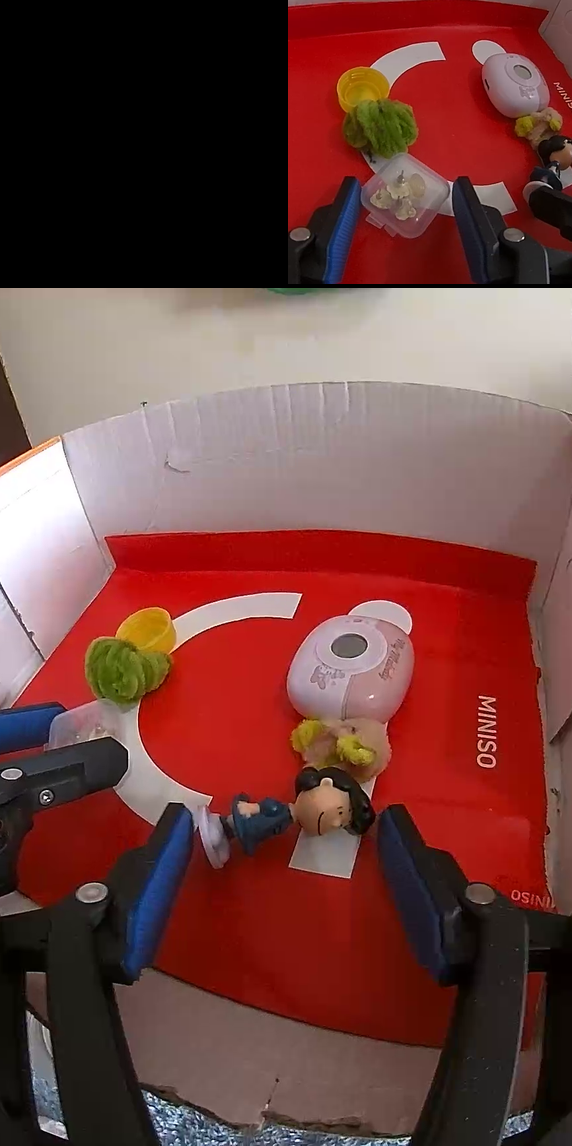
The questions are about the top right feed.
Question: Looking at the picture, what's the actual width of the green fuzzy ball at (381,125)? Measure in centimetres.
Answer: 3.8 cm

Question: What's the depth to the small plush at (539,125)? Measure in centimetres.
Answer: 15.9 cm

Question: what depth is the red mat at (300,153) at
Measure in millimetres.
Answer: 136 mm

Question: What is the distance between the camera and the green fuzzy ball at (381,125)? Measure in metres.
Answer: 0.127 m

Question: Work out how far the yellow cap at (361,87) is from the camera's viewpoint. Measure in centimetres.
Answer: 15.3 cm

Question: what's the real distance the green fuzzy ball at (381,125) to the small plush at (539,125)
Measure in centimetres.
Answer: 10.1 cm

